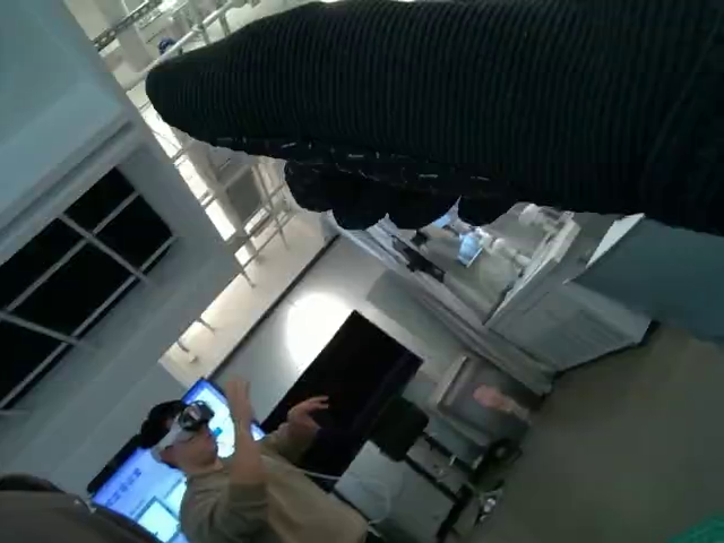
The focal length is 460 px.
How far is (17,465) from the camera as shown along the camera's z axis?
199.9 centimetres

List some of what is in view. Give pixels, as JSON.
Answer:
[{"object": "person", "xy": [227, 476]}]
